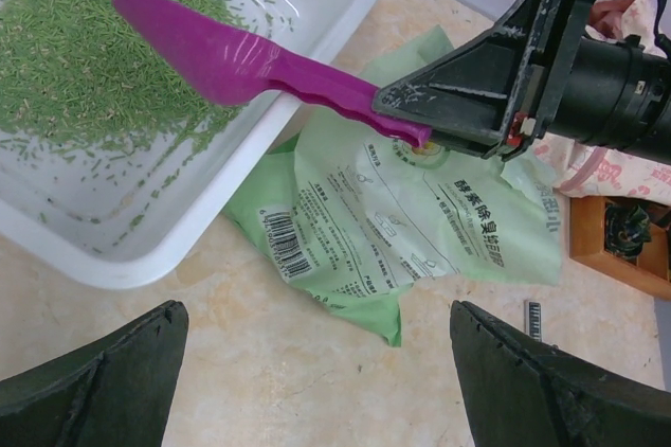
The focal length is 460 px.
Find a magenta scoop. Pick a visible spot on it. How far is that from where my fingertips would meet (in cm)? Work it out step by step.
Where the fingertips would meet: pixel (317, 313), depth ≈ 14.9 cm
Magenta scoop: pixel (230, 63), depth ≈ 28.2 cm
Forward = object depth - fingertip depth = 28.2 - 14.9 = 13.3 cm
Right of the fingertips ≈ -5.4 cm
Down from the fingertips ≈ -13.7 cm
Straight-line distance = sqrt(forward^2 + right^2 + down^2) = sqrt(13.3^2 + (-5.4)^2 + (-13.7)^2) = 19.8 cm
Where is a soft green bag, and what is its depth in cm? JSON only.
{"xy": [370, 215], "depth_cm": 35.7}
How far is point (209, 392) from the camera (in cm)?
40.0
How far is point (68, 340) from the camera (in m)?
0.358
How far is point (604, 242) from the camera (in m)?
0.655
